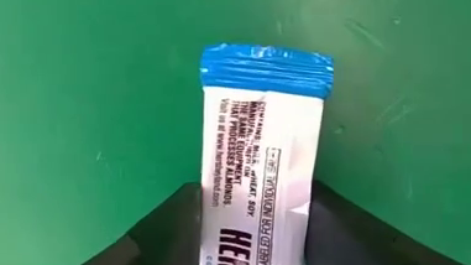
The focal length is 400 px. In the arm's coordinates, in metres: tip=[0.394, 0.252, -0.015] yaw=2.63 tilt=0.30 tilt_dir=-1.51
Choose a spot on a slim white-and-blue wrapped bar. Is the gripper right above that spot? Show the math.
Slim white-and-blue wrapped bar: pixel (255, 229)
Where the gripper would land: (255, 202)
Offset right in the image ≈ 0.001 m
Offset up in the image ≈ -0.003 m
Image right, in the arm's axes = (cos(yaw), sin(yaw)) = (cos(2.63), sin(2.63)) = (-0.872, 0.490)
Image up, in the arm's axes = (-sin(yaw), cos(yaw)) = (-0.490, -0.872)
Move = offset right × image right + offset up × image up = 0.001 × (-0.872, 0.490) + (-0.003) × (-0.490, -0.872) = (0.001, 0.003) m
Goal = tip + move = (0.394, 0.252) + (0.001, 0.003) = (0.395, 0.255) m
Length of the move = √(0.001² + 0.003²) = 0.003 m
Lined up (within 0.02 m)? 0.003 < 0.02, so yes
